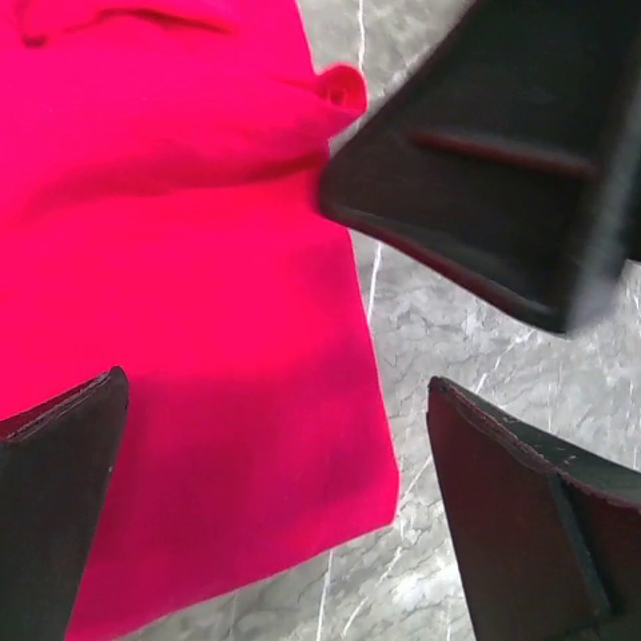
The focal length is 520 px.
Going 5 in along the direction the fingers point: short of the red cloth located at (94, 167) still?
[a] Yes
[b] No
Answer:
b
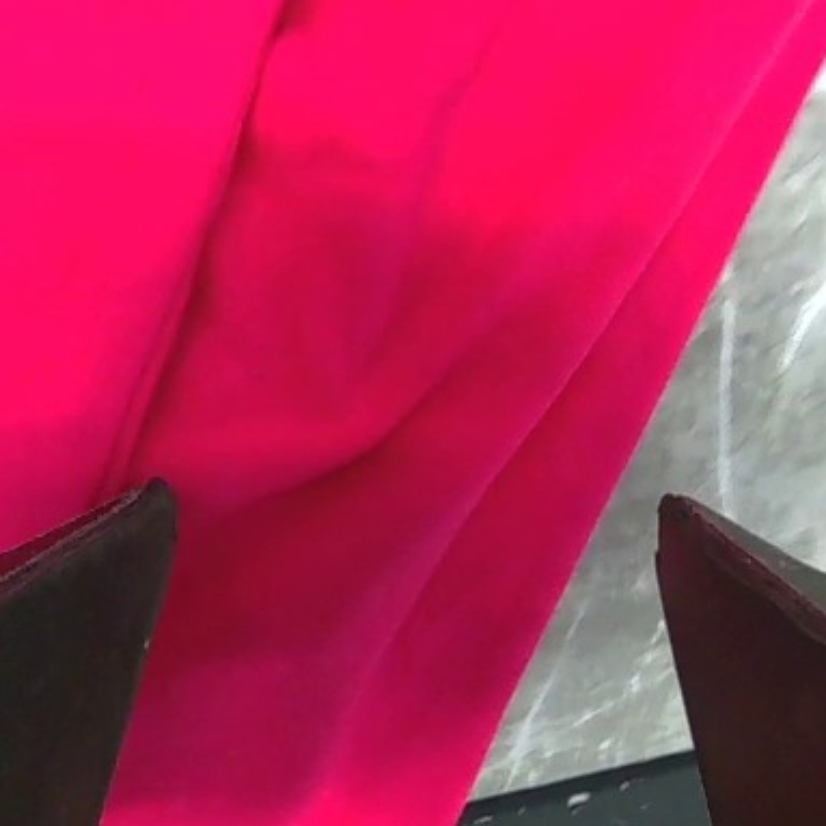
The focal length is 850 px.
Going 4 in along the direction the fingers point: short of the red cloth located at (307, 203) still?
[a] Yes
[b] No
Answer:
b
